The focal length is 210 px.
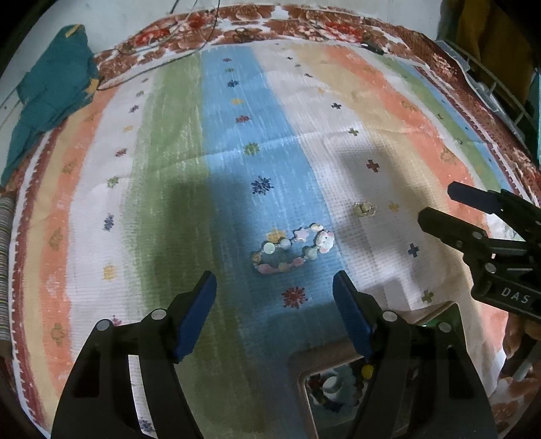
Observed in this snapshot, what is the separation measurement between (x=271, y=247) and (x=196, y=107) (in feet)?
0.812

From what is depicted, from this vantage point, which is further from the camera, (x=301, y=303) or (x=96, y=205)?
(x=96, y=205)

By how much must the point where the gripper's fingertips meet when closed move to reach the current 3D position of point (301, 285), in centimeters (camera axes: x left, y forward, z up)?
(-2.5, 5.0, -2.2)

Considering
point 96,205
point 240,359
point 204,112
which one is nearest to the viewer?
point 240,359

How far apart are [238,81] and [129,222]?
0.955 ft

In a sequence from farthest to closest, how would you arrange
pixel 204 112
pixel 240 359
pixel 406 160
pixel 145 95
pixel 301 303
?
1. pixel 145 95
2. pixel 204 112
3. pixel 406 160
4. pixel 301 303
5. pixel 240 359

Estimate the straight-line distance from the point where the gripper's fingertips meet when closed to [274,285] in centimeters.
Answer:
5.3

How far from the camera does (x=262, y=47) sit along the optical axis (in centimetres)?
38.4

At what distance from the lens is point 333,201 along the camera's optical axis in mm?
214

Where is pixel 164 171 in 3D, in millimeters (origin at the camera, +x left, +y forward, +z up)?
(133, 222, 63)

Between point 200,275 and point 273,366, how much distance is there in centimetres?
10.5

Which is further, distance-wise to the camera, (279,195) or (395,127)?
(395,127)

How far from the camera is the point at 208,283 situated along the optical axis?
0.334ft

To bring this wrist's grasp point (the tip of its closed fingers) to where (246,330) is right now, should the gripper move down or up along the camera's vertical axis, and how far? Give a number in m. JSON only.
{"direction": "down", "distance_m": 0.057}

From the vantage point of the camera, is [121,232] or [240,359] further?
[121,232]

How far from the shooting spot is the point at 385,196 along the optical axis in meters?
0.220

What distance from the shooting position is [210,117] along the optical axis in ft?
0.861

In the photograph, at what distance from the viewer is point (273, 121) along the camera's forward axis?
260 mm

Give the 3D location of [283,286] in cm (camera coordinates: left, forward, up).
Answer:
(-0.8, 17.9, -5.7)

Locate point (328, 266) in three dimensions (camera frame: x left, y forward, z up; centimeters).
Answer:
(-5.1, 18.8, -4.1)

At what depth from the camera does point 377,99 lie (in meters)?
0.307

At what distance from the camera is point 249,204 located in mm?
211

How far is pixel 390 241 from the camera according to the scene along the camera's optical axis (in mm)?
198

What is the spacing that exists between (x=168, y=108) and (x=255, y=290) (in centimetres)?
30.9

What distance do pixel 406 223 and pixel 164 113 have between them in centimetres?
37.9

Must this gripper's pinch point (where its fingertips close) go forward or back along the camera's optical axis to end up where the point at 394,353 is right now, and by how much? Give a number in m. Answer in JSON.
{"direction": "back", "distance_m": 0.081}

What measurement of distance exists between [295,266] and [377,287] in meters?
0.087
